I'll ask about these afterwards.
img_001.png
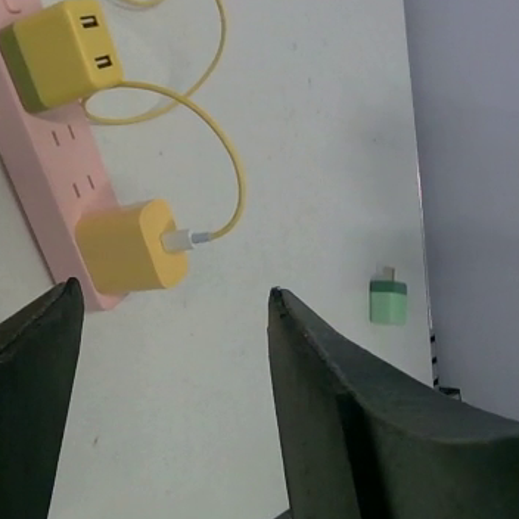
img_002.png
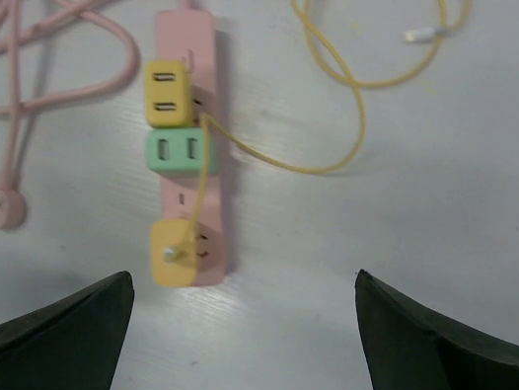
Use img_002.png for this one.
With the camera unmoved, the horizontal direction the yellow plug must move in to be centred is right.
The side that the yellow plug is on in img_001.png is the left.
